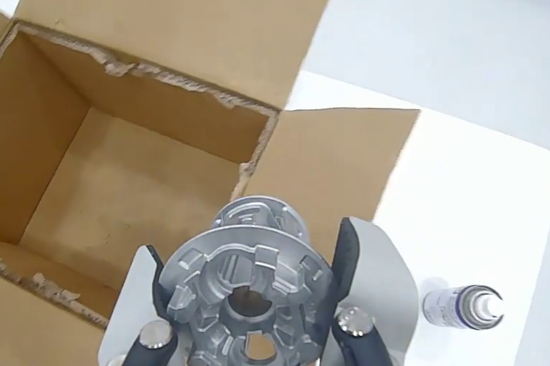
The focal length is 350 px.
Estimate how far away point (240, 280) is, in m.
0.10
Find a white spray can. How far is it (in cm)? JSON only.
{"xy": [459, 307], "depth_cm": 33.9}
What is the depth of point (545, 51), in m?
1.08
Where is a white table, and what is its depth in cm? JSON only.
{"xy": [507, 197], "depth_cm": 44.1}
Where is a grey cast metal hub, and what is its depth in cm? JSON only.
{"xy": [244, 301], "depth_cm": 11.3}
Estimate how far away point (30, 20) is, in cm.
34.5
